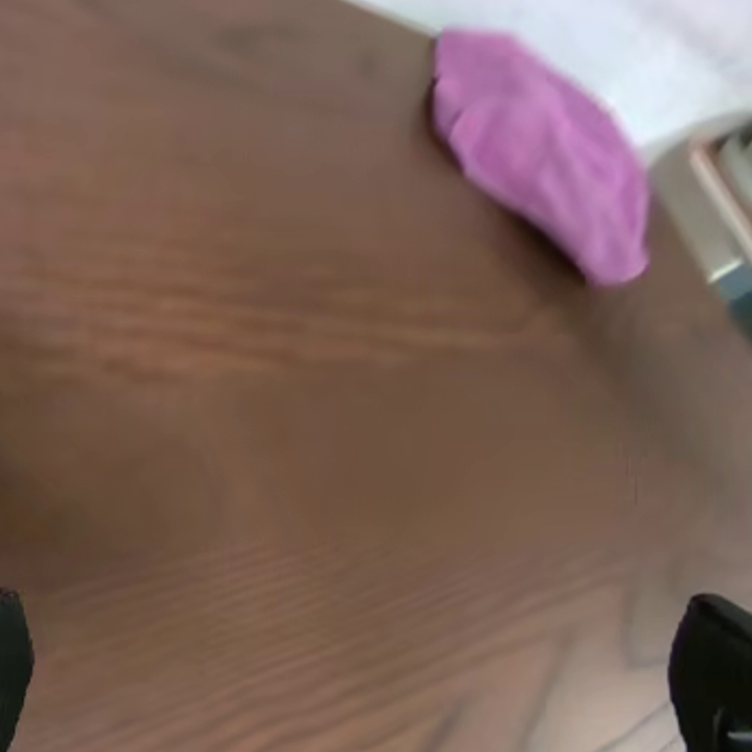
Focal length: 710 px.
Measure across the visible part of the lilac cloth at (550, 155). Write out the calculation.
Actual size ≈ 27.4 cm
Opposite edges: (437, 60), (644, 234)
Size in the image = √((644 - 437)² + (234 - 60)²) = 270 px
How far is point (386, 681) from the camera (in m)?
0.31
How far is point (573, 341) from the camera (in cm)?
58.3
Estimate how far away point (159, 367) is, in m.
0.31
